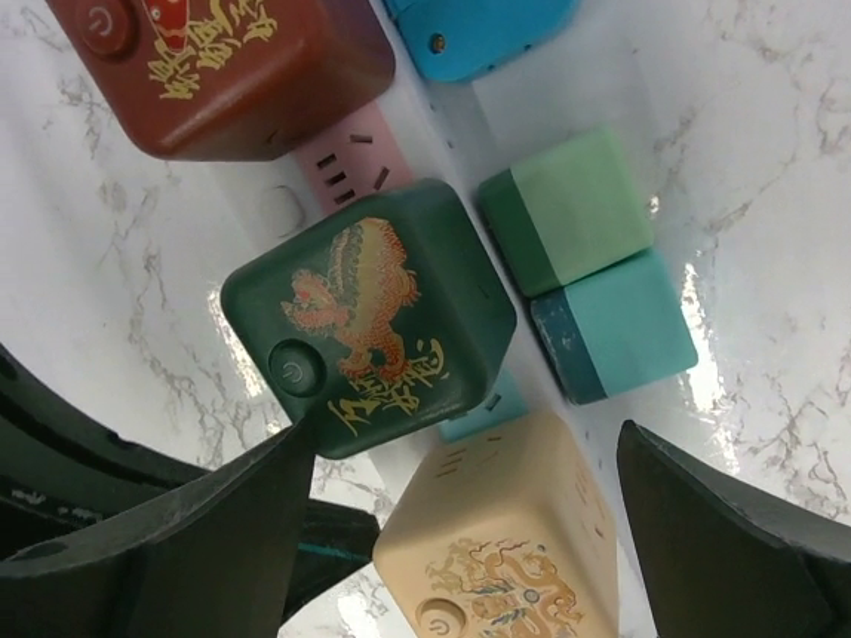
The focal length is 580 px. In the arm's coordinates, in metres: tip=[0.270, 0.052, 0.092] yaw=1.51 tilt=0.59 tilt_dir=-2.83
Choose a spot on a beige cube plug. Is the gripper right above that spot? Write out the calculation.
Beige cube plug: pixel (495, 552)
Going straight down, the gripper lands at: (503, 368)
Error right in the picture ≈ 0.009 m
Error up in the picture ≈ -0.029 m
Picture right, in the arm's axes = (cos(yaw), sin(yaw)) = (cos(1.51), sin(1.51)) = (0.061, 0.998)
Picture up, in the arm's axes = (-sin(yaw), cos(yaw)) = (-0.998, 0.061)
Move = error right × picture right + error up × picture up = 0.009 × (0.061, 0.998) + (-0.029) × (-0.998, 0.061) = (0.029, 0.007) m
Goal = tip + move = (0.270, 0.052) + (0.029, 0.007) = (0.299, 0.059) m
Length of the move = √(0.029² + 0.007²) = 0.030 m
Lined up (within 0.02 m)? 0.030 ≥ 0.02, so no
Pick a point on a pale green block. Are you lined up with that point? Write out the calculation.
Pale green block: pixel (587, 211)
Going straight down, the gripper lands at: (503, 368)
Error right in the picture ≈ 0.025 m
Error up in the picture ≈ 0.054 m
Picture right, in the arm's axes = (cos(yaw), sin(yaw)) = (cos(1.51), sin(1.51)) = (0.061, 0.998)
Picture up, in the arm's axes = (-sin(yaw), cos(yaw)) = (-0.998, 0.061)
Move = error right × picture right + error up × picture up = 0.025 × (0.061, 0.998) + 0.054 × (-0.998, 0.061) = (-0.052, 0.028) m
Goal = tip + move = (0.270, 0.052) + (-0.052, 0.028) = (0.218, 0.080) m
Length of the move = √((-0.052)² + 0.028²) = 0.059 m
Lined up (within 0.02 m)? 0.059 ≥ 0.02, so no
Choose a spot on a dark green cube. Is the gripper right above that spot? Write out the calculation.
Dark green cube: pixel (377, 319)
Going straight down, the gripper lands at: (503, 368)
Error right in the picture ≈ -0.020 m
Error up in the picture ≈ 0.033 m
Picture right, in the arm's axes = (cos(yaw), sin(yaw)) = (cos(1.51), sin(1.51)) = (0.061, 0.998)
Picture up, in the arm's axes = (-sin(yaw), cos(yaw)) = (-0.998, 0.061)
Move = error right × picture right + error up × picture up = -0.020 × (0.061, 0.998) + 0.033 × (-0.998, 0.061) = (-0.034, -0.018) m
Goal = tip + move = (0.270, 0.052) + (-0.034, -0.018) = (0.236, 0.034) m
Length of the move = √((-0.034)² + (-0.018)²) = 0.038 m
Lined up (within 0.02 m)? 0.038 ≥ 0.02, so no
